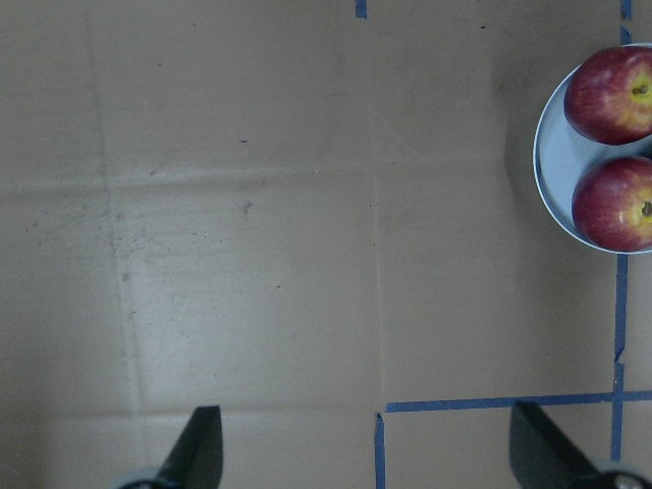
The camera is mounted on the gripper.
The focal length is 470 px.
1. Determine the lateral and vertical displacement of the end effector required to align it with the apple at <607, 99> in the gripper's own frame. Measure in m. No need to be exact.
Right 0.20 m; up 0.15 m
2. In gripper-forward terms, how far away is the apple at <607, 99> from the tips? Measure in m. No need to be exact.
0.22 m
